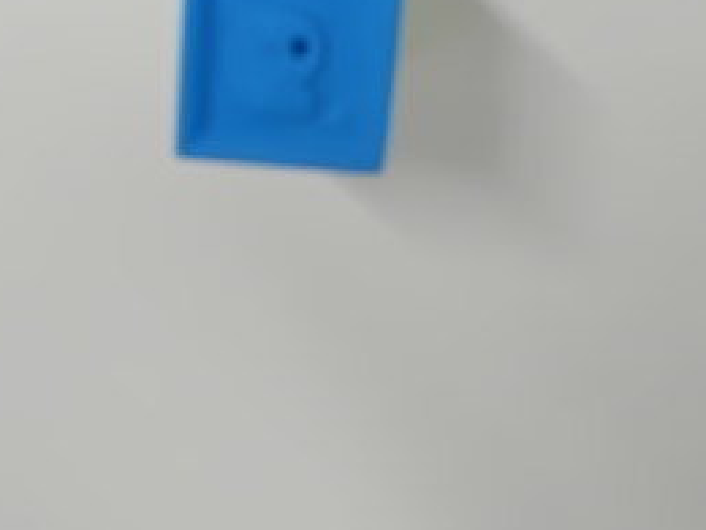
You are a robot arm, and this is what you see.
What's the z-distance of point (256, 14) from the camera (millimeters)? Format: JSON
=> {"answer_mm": 338}
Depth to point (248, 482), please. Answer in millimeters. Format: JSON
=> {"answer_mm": 489}
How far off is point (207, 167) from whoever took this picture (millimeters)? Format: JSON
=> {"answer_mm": 450}
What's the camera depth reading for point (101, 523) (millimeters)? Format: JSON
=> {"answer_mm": 491}
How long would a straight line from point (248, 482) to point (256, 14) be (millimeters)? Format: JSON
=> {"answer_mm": 205}
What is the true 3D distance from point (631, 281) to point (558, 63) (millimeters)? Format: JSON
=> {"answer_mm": 80}
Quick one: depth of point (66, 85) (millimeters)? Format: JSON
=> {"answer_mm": 440}
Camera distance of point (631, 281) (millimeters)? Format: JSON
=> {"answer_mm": 469}
